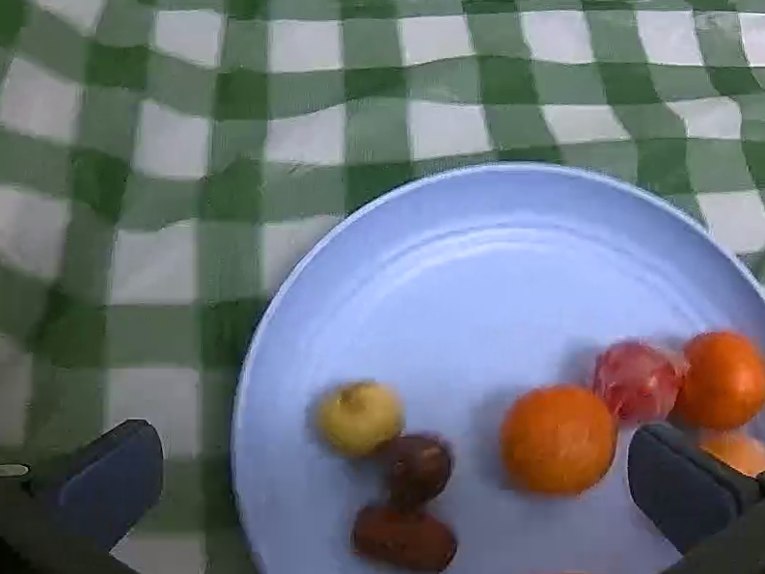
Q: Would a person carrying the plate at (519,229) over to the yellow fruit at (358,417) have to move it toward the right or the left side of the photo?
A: Left.
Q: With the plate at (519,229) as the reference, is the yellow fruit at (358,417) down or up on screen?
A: Down.
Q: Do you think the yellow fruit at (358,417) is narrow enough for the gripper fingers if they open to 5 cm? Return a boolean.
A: True
